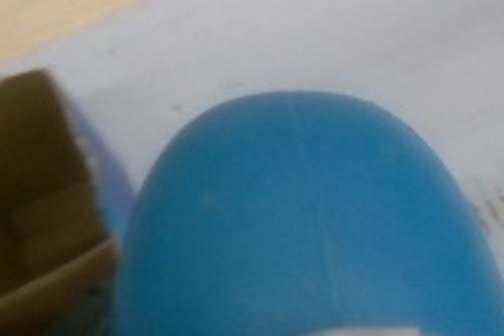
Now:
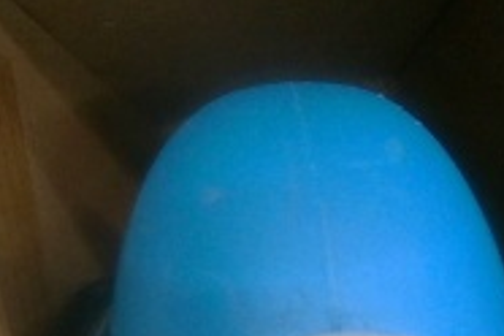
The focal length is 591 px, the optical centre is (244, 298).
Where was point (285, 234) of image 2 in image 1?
moved
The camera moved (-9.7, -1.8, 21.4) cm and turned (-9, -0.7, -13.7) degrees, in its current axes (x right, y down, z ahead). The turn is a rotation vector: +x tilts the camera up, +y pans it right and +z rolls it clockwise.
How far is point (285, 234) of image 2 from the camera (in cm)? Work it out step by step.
In image 1: it moved, so can't triangulate
Estimated depth ≈ 7.6 cm
